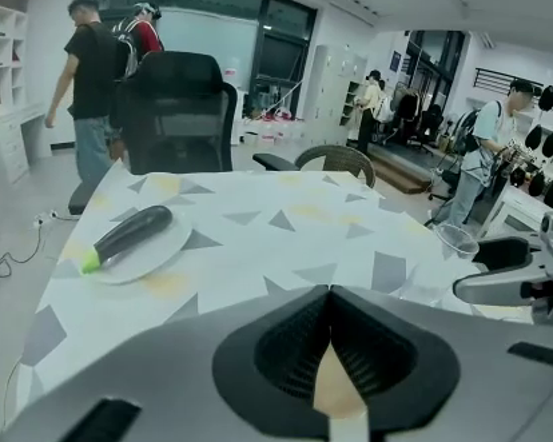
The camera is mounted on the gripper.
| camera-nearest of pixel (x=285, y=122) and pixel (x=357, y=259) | Pixel (x=357, y=259). |
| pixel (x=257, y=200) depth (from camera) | 44.9cm. |
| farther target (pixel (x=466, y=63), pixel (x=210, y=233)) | Pixel (x=466, y=63). |
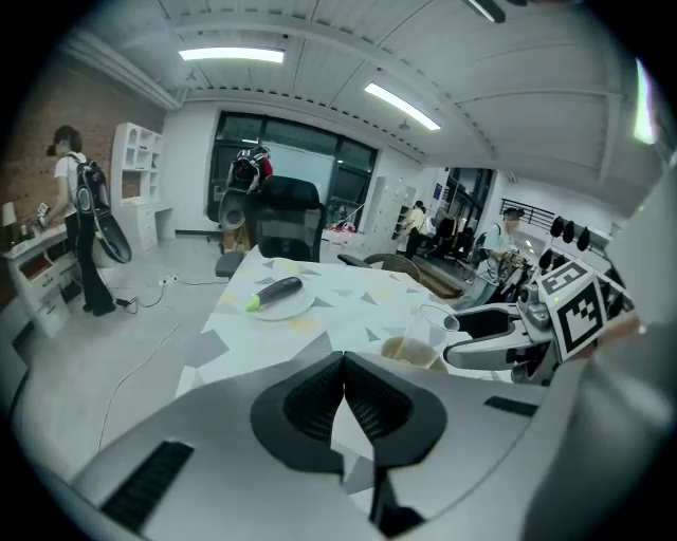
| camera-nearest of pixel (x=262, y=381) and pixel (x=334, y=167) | Pixel (x=262, y=381). |
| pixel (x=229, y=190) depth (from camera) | 141.8cm. |
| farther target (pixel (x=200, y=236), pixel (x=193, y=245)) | Pixel (x=200, y=236). |
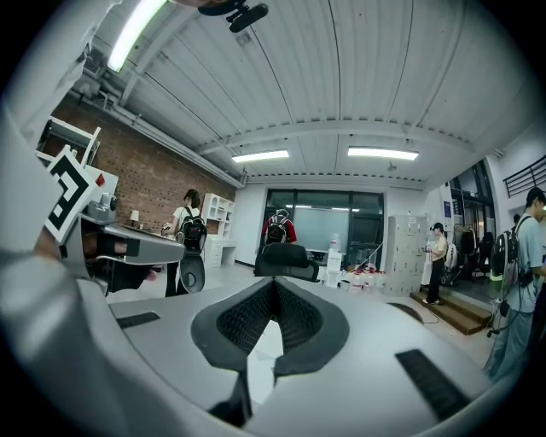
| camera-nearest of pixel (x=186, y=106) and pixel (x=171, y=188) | Pixel (x=186, y=106). |
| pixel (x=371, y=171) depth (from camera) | 269.5cm. |
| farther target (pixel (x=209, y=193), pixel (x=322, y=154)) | Pixel (x=209, y=193). |
